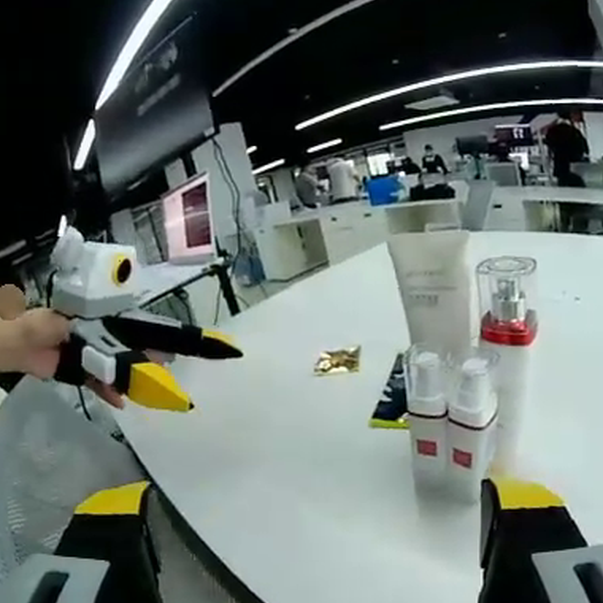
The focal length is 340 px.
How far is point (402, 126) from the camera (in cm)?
483.3
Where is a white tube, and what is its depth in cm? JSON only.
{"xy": [430, 259], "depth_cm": 21.6}
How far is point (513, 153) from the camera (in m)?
3.82
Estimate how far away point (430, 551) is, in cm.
19.3
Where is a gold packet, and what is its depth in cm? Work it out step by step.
Position in the image: (343, 361)
Edge pixels: (316, 364), (359, 358)
Span in pixels = √((359 - 316)² + (364 - 358)²) = 43 px
Physical span ≈ 6.2 cm
Depth = focal length × physical span / span in pixels = 340 × 6.2 / 43 = 49.0 cm
